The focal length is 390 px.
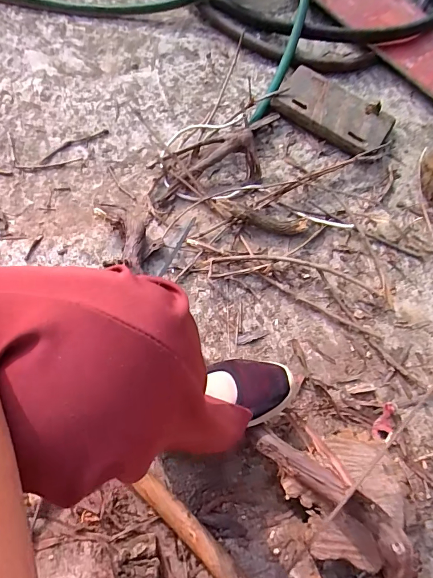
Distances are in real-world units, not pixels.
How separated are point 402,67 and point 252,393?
0.83 metres

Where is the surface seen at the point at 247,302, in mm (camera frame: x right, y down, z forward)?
(56, 23, 692)

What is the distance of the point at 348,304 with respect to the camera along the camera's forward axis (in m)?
0.70

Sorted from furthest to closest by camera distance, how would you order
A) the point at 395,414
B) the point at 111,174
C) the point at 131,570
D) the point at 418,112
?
the point at 418,112, the point at 111,174, the point at 395,414, the point at 131,570

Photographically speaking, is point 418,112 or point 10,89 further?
point 418,112

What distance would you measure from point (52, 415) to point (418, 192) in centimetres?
86.6

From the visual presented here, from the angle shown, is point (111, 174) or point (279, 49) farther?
point (279, 49)

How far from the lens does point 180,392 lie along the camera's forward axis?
159 mm

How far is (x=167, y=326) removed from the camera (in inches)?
6.12

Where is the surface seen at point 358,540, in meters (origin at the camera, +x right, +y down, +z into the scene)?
(0.185, 0.327, 0.506)

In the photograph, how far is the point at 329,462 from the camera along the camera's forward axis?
20.46 inches

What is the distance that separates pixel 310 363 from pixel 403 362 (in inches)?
6.32

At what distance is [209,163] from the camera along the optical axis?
2.441ft

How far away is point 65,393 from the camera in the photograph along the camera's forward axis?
12.9 centimetres

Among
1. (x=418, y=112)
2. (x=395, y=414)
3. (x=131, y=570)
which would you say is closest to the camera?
(x=131, y=570)

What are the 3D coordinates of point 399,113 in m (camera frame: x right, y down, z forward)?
(0.421, -0.403, 0.888)

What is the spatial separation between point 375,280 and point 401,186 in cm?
23.6

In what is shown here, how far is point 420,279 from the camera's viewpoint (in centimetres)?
72.8

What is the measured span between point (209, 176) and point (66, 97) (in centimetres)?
35.6

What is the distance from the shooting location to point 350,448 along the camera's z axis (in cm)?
53.7

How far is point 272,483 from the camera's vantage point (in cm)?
59.0

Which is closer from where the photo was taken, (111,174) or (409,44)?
(111,174)

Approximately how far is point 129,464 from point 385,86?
103.6 centimetres
